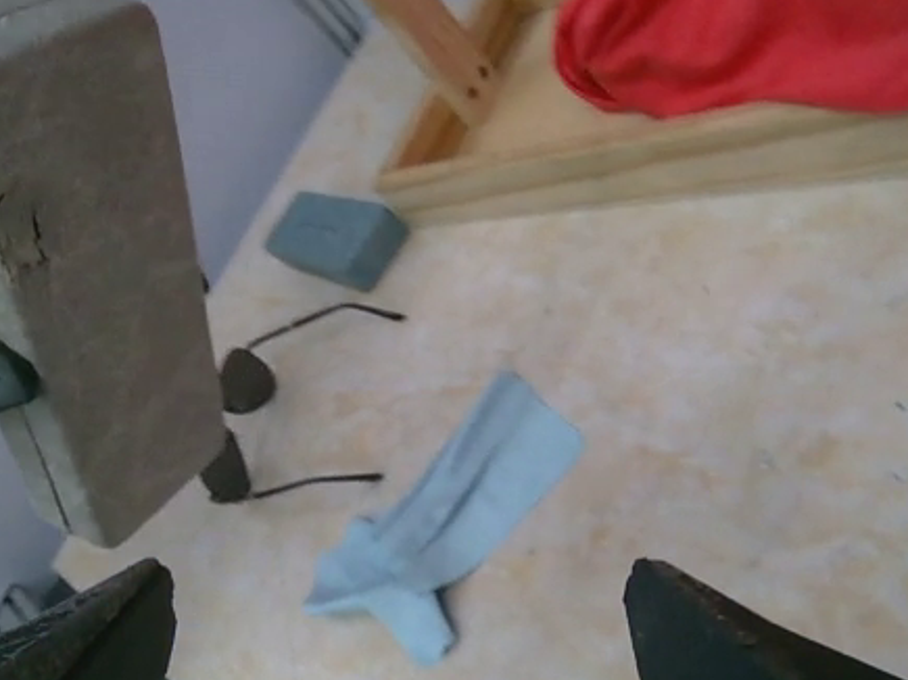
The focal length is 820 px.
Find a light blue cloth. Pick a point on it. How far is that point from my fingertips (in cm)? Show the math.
Where the fingertips would meet: pixel (405, 574), depth: about 14.9 cm
Light blue cloth: pixel (391, 566), depth: about 50.0 cm
Ahead = object depth - fingertip depth = 50.0 - 14.9 = 35.1 cm
Right of the fingertips: about -1.7 cm
Down from the fingertips: about 4.2 cm
Distance = sqrt(ahead^2 + right^2 + down^2) = sqrt(35.1^2 + (-1.7)^2 + 4.2^2) = 35.4 cm
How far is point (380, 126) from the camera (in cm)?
80.0
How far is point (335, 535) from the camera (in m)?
0.560
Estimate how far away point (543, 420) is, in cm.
48.5
